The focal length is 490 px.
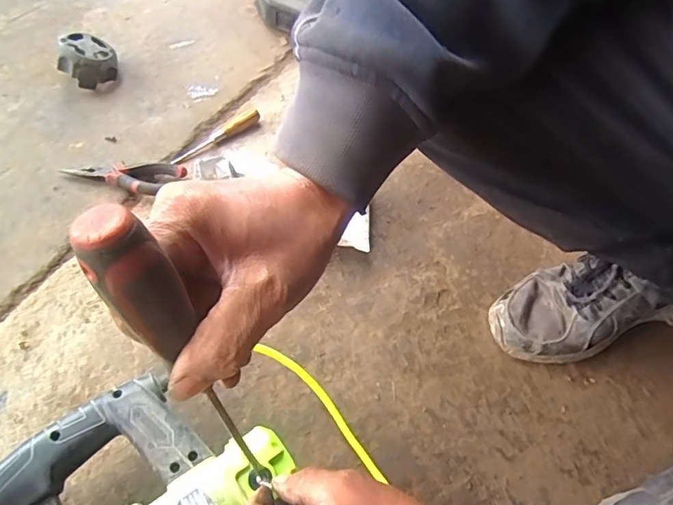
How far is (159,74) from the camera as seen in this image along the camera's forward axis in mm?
787

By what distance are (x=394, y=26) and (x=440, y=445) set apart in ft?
1.297

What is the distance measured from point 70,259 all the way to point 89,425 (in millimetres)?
252

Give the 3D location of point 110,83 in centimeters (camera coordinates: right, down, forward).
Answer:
(-34.8, -26.0, 75.4)

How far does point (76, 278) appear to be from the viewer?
1.889 feet

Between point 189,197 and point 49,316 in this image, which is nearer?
point 189,197

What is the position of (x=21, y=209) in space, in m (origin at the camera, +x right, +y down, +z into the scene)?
(-0.398, -0.055, 0.618)

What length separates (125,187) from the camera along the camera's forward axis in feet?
2.107

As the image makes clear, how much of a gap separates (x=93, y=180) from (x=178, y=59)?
29.0 cm

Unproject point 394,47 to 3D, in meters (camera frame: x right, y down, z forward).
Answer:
(0.030, -0.106, 0.253)

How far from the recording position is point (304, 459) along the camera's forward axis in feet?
1.546

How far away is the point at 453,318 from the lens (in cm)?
57.4

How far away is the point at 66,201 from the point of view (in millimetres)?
631

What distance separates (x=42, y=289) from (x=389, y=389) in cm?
41.0

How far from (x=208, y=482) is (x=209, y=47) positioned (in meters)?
0.707

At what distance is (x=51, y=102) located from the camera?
2.415 feet

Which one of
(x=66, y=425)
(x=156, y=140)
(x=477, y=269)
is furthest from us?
(x=156, y=140)

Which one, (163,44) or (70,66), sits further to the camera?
(163,44)

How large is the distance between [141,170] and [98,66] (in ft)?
0.699

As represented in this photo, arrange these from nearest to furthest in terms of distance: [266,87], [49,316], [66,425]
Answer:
1. [66,425]
2. [49,316]
3. [266,87]

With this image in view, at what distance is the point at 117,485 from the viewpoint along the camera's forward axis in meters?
0.451

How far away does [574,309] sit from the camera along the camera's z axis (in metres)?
0.518

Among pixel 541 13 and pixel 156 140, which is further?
pixel 156 140
